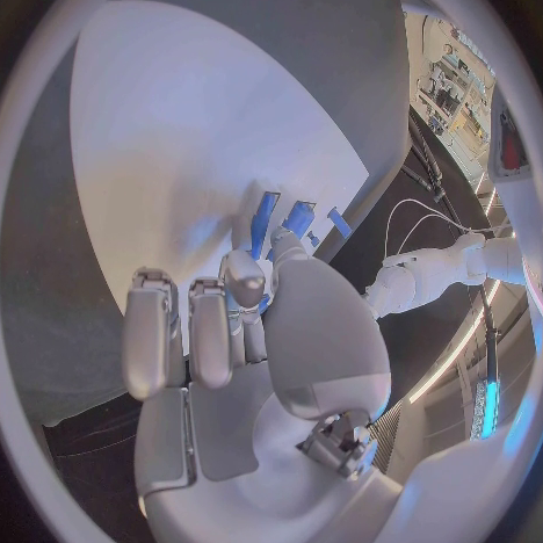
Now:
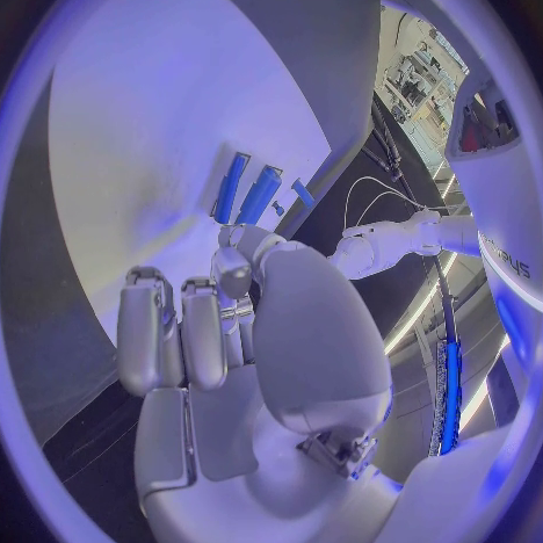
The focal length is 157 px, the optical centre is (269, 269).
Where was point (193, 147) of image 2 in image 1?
[219, 188]
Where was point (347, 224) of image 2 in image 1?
[388, 252]
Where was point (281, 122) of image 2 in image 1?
[312, 153]
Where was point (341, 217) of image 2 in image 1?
[381, 245]
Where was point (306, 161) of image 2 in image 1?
[343, 189]
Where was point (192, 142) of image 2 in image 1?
[218, 183]
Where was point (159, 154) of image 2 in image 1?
[186, 197]
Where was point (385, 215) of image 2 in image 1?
[429, 241]
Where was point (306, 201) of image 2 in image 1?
[343, 229]
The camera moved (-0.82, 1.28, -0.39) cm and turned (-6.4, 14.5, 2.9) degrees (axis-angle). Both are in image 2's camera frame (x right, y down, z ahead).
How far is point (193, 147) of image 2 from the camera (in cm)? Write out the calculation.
Same point in image 1: (219, 188)
Lens distortion: too large to triangulate
Depth by eye ≈ 8.4 cm
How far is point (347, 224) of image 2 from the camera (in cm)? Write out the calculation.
Same point in image 1: (388, 252)
Lens distortion: too large to triangulate
Depth by eye ≈ 70.9 cm
